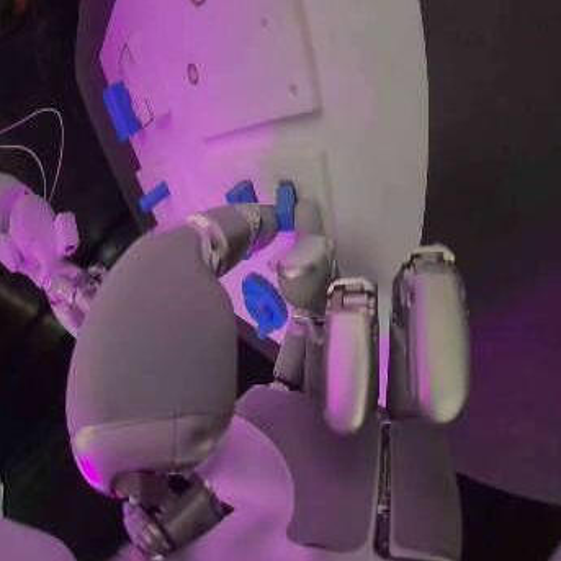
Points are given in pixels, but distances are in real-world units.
Question: Measure the straight-line distance from the spot at pixel <362, 89> to the spot at pixel <205, 46>. Roughly is fine.
Answer: about 99 millimeters

Question: Who's farther from the camera here, the spot at pixel <275, 105> or the spot at pixel <362, 89>?
Answer: the spot at pixel <275, 105>

Question: Depth reading at the spot at pixel <205, 46>? Roughly is fine.
Answer: about 102 millimeters

Question: Tell me the distance from the viewpoint to the spot at pixel <260, 295>. Roughly is fine.
Answer: about 224 millimeters

Question: Depth reading at the spot at pixel <270, 102>? Roughly is fine.
Answer: about 103 millimeters

Question: which one closer to camera, the spot at pixel <457, 182> or the spot at pixel <259, 192>?
Answer: the spot at pixel <457, 182>

Question: Quick check: how far is the spot at pixel <275, 105> from the spot at pixel <260, 295>? Roughly is fine.
Answer: about 150 millimeters

Question: how far between the spot at pixel <259, 192> and the spot at pixel <457, 182>
Roughly is fine.
Answer: about 119 millimeters

